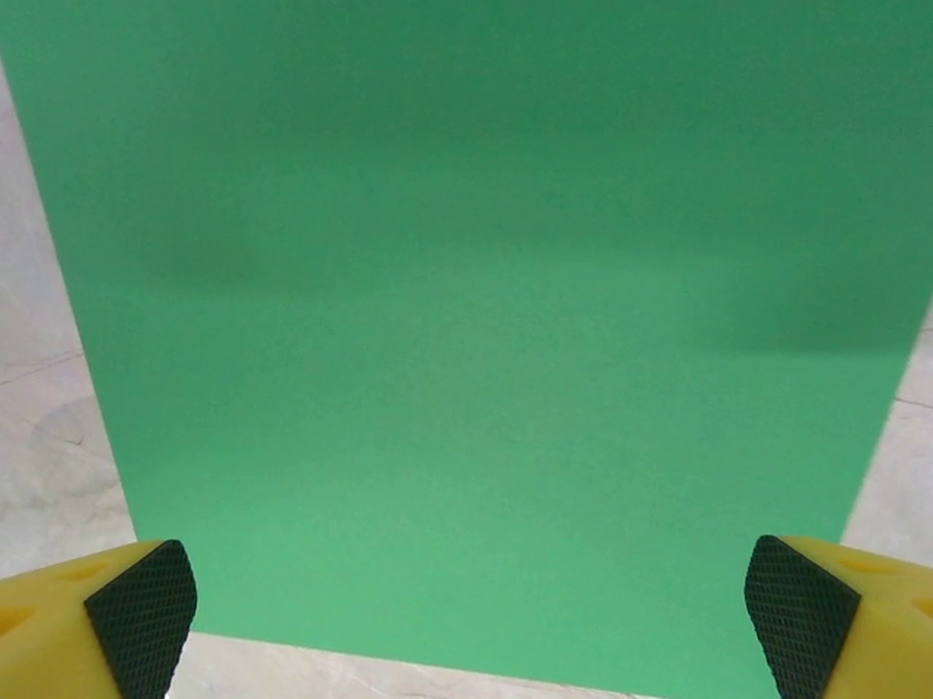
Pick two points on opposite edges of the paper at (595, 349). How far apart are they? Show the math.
Physical span ~ 18.9 cm
Opposite edges: (85, 349), (910, 349)
Span in pixels = 910 - 85 = 825 px
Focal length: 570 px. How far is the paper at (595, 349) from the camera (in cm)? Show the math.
Depth = focal length * physical span / span in pixels = 570 * 18.9 / 825 = 13.1 cm
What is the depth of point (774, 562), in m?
0.085
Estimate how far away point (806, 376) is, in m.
0.121
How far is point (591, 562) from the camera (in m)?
0.150
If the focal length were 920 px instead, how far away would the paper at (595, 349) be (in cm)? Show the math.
Depth = focal length * physical span / span in pixels = 920 * 18.9 / 825 = 21.1 cm
